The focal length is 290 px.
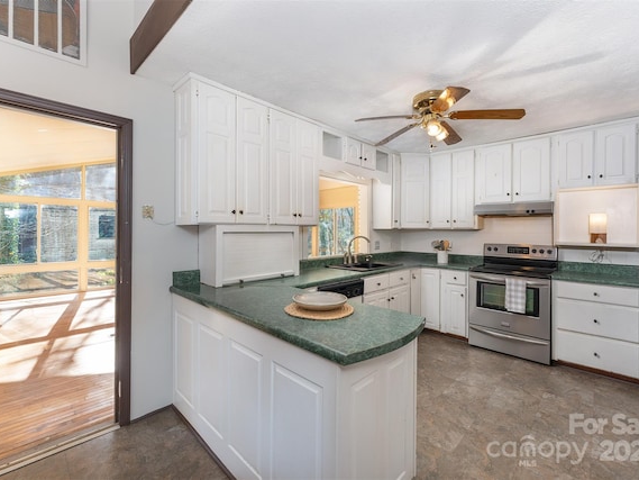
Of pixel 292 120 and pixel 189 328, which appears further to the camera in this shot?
pixel 292 120

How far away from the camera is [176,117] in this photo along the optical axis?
231cm

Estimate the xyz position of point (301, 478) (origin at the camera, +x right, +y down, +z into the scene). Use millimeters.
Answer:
(-73, 986, 1218)

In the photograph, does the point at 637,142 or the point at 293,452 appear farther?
the point at 637,142

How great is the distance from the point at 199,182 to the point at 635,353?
405cm

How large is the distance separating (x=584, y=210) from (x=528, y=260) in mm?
787

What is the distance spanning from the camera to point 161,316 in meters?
2.28

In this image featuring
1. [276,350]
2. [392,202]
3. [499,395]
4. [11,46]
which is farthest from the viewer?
[392,202]

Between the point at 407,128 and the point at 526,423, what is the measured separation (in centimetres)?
236

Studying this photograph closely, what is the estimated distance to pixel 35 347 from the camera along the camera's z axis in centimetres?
355

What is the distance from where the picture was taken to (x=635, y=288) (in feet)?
8.58

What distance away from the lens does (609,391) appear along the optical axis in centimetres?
253

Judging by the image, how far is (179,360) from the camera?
88.5 inches

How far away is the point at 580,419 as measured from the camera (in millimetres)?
2141

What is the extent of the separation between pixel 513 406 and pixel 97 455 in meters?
2.97

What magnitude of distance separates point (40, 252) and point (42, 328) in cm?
225

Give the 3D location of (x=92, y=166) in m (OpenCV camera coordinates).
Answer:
(-4.63, -1.49, 6.11)

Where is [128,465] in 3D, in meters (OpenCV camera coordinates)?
(-1.13, 1.34, 1.77)

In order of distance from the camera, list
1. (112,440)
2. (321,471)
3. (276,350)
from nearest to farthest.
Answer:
(321,471), (276,350), (112,440)

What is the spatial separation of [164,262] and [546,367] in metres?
3.80

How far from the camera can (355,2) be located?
1414mm

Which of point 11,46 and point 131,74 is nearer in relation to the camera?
point 11,46

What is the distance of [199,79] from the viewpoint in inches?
84.1
